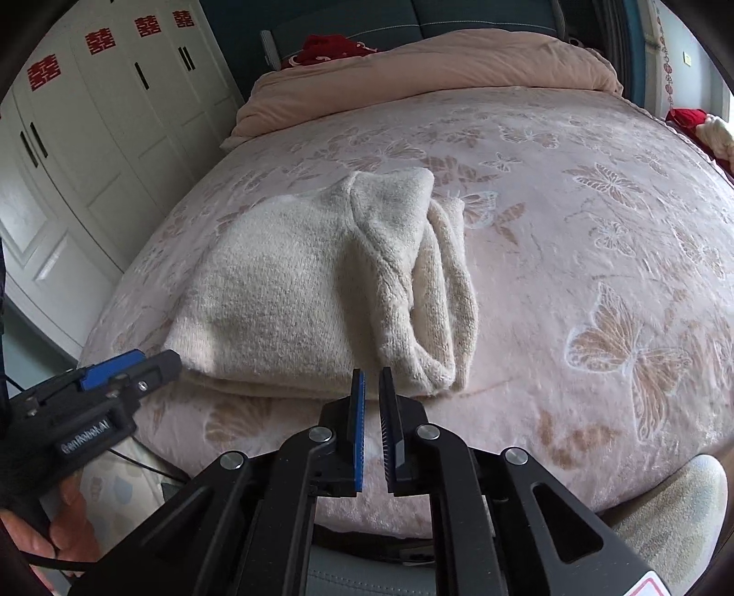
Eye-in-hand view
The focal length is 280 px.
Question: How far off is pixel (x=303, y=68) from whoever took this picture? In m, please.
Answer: The z-distance from the camera to pixel (x=303, y=68) is 0.944 m.

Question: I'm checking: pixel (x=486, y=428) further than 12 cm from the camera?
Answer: Yes

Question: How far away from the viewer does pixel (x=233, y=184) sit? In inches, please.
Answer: The depth of pixel (x=233, y=184) is 26.3 in.

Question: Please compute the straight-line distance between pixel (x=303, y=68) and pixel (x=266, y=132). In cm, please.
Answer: A string stretched from pixel (x=303, y=68) to pixel (x=266, y=132) would measure 41.7 cm.

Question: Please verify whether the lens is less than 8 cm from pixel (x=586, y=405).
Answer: No

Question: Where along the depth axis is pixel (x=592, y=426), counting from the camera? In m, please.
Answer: The range from the camera to pixel (x=592, y=426) is 0.145 m.

